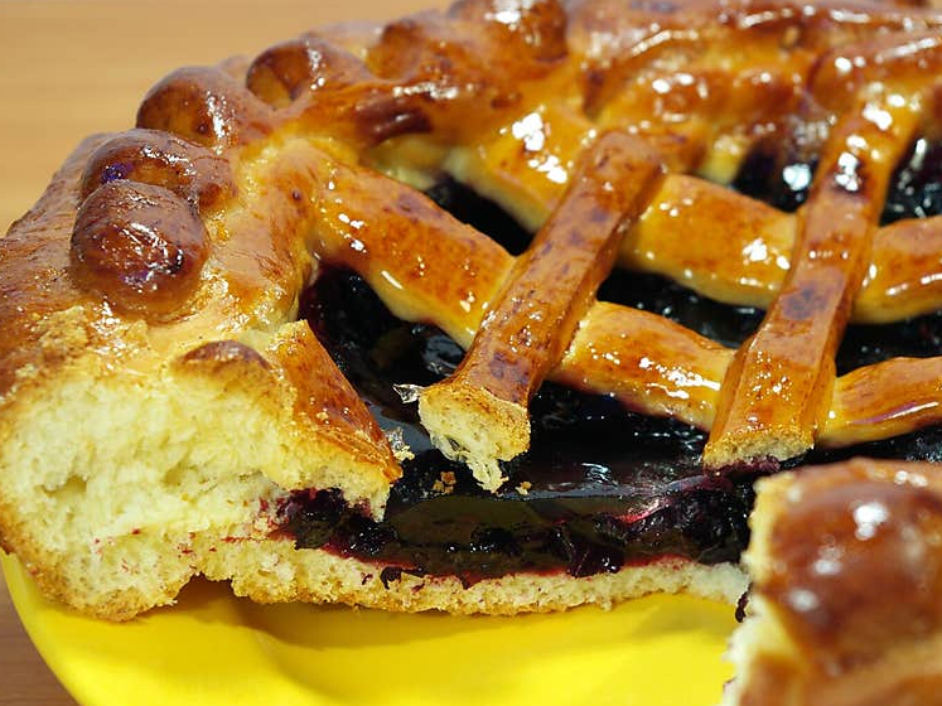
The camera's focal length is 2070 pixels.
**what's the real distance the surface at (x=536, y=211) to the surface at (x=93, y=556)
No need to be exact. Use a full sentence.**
As the crow flies, the surface at (x=536, y=211) to the surface at (x=93, y=556) is 5 inches.

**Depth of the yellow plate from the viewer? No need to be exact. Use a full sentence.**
The distance from the camera to the yellow plate is 17 inches.

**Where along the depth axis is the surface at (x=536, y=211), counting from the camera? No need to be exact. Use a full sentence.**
Measured from the camera, the surface at (x=536, y=211) is 18 inches away.

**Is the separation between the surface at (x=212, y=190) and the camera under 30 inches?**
Yes.

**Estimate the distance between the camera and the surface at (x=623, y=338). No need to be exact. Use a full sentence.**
The distance from the camera to the surface at (x=623, y=338) is 17 inches.

